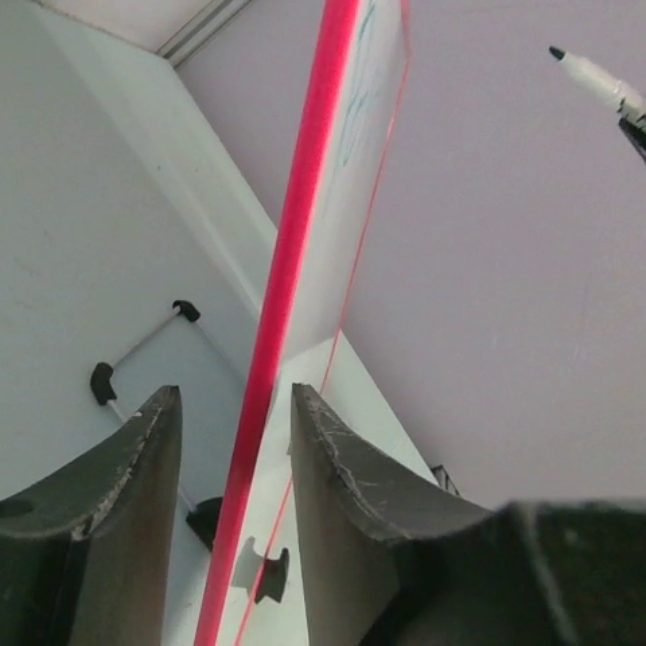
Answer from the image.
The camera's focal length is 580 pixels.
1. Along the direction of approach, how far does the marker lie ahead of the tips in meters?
0.142 m
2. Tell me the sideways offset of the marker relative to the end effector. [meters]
right: 0.162 m
